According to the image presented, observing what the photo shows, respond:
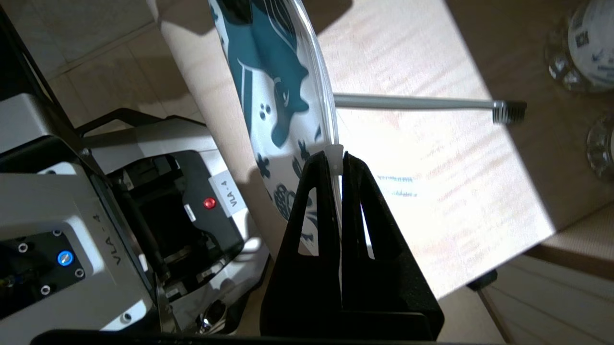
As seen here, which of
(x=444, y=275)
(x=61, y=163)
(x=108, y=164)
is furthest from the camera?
(x=108, y=164)

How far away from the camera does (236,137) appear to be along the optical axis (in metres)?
0.234

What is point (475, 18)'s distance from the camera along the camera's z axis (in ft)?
0.817

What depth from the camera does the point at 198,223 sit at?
2.483ft

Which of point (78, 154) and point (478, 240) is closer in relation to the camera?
point (478, 240)

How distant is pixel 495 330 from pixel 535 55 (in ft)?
3.684

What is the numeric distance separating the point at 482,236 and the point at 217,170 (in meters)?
0.632

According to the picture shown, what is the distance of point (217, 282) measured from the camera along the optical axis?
2.474 feet

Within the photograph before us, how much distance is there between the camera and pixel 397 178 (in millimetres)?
238

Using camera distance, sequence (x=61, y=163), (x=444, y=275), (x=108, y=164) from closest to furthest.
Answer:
(x=444, y=275), (x=61, y=163), (x=108, y=164)

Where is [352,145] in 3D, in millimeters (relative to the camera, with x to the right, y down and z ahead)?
(34, -20, 238)

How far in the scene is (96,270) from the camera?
314 mm

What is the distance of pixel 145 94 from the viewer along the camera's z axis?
3.355ft

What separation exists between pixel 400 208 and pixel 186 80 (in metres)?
0.195

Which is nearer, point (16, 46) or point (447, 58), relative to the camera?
point (447, 58)

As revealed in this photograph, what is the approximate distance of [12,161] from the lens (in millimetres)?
348

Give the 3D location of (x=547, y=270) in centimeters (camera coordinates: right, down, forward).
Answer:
(51.9, 21.8, 66.4)

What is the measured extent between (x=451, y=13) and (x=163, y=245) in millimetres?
785

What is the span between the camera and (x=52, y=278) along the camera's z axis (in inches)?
14.26

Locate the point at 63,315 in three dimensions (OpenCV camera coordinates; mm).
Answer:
(-193, 114, 240)

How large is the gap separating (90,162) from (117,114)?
449mm

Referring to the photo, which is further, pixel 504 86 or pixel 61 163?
pixel 61 163

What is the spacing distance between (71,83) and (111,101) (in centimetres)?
14.4
